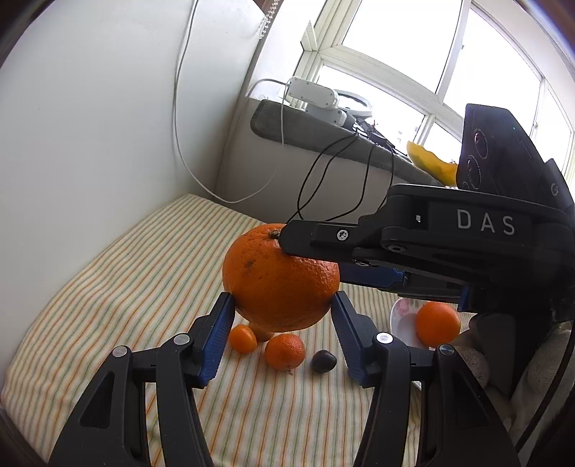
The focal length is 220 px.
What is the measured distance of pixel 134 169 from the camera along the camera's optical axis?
8.67 inches

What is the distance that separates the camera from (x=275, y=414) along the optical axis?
0.14 meters

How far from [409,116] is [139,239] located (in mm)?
1316

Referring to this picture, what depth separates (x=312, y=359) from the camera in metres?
0.19

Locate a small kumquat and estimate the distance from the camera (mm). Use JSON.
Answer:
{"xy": [242, 337], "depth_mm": 180}

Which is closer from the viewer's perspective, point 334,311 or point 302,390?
point 334,311

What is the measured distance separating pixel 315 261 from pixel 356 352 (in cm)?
5.0

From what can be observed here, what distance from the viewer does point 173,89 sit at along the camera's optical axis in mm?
210

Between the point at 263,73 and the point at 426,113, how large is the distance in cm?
100.2

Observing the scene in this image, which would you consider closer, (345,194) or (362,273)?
(362,273)

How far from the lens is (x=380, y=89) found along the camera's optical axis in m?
0.90

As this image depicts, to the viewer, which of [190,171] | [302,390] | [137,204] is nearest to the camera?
[302,390]

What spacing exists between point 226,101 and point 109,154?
27.7 cm

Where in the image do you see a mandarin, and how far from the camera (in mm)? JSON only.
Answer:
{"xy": [284, 351], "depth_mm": 172}

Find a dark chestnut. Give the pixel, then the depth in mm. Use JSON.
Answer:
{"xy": [323, 361], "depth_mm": 187}

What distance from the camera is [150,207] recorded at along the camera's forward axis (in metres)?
0.29

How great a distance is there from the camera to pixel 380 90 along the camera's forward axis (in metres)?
0.90

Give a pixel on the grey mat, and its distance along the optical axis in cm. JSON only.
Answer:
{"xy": [309, 129], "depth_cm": 40.9}

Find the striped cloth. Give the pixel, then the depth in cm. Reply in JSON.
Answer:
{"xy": [119, 287], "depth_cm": 18.2}

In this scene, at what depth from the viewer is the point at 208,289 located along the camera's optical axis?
0.23 m

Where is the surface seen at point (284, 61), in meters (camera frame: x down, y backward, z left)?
(-0.516, -0.490, -0.005)

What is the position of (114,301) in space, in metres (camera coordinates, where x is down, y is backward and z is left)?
(0.062, -0.167, 0.168)
